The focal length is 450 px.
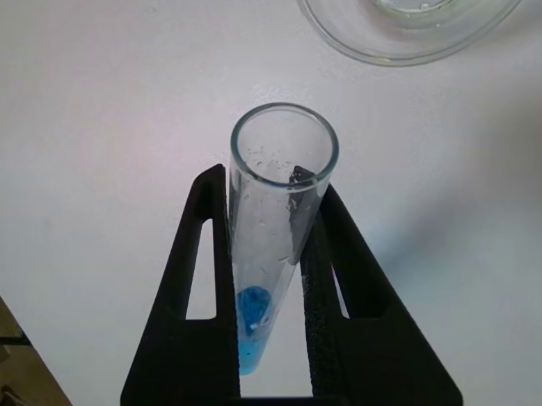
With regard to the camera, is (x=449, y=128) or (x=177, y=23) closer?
(x=449, y=128)

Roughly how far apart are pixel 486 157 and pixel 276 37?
116 mm

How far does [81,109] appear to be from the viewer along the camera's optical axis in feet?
0.98

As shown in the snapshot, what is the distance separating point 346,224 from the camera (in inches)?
4.26

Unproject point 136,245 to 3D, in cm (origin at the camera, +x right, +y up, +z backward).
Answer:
(-9.6, -3.0, -31.2)

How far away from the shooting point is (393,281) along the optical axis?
0.797ft

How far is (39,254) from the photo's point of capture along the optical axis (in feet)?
1.18

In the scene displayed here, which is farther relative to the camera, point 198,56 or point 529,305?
point 198,56

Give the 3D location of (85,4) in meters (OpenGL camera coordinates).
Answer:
(-0.119, 0.128, -0.274)

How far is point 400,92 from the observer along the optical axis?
21.7 cm

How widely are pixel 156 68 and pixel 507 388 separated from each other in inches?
10.07

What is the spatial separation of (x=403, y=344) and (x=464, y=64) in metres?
0.16

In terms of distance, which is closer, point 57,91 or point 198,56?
point 198,56

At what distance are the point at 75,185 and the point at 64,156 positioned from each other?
2.3cm

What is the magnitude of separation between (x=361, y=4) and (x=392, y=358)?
18.2cm

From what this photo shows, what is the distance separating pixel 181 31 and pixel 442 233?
177mm

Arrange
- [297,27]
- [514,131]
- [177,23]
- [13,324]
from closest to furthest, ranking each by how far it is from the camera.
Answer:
[514,131]
[297,27]
[177,23]
[13,324]

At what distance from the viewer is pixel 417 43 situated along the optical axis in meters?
0.21

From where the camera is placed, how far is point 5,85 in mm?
323

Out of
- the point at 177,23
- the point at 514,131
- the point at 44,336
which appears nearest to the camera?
the point at 514,131

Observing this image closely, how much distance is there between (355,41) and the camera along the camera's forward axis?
0.716 feet

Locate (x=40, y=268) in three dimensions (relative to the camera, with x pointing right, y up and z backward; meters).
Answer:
(-0.197, -0.056, -0.364)

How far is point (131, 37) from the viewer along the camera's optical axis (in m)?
0.27
